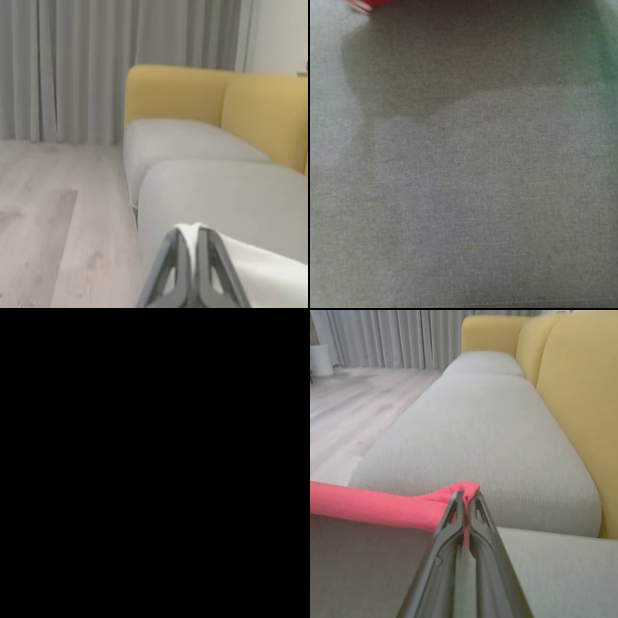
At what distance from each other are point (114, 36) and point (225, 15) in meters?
0.929

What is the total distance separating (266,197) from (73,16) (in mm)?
2769

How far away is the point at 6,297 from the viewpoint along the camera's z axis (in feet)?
3.748

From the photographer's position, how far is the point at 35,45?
11.031ft

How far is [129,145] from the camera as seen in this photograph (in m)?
2.032

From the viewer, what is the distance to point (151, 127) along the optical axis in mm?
2196

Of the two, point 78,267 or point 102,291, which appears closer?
point 102,291

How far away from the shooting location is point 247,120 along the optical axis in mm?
2140

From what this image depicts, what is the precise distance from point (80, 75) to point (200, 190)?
260.2 centimetres

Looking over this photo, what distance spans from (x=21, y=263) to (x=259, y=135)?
3.902 feet

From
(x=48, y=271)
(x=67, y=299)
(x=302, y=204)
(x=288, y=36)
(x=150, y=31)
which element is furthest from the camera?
(x=150, y=31)

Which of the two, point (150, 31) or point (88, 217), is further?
point (150, 31)

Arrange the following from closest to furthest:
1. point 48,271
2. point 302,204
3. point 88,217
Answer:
1. point 302,204
2. point 48,271
3. point 88,217

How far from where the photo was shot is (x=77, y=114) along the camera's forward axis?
3494 millimetres

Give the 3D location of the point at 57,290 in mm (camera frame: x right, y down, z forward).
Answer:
(-283, 401, 1190)

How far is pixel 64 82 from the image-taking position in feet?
11.276

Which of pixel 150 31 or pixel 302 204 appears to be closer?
pixel 302 204

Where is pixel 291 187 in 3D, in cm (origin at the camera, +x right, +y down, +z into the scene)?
(38.3, 9.3, 111.7)

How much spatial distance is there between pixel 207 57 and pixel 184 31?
0.908 ft

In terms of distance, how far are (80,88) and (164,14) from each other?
89.1 centimetres

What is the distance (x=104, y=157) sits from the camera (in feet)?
9.901

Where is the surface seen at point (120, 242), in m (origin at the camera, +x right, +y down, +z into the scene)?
(-0.132, 0.339, 1.573)

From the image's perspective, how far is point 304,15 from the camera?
2.300 m
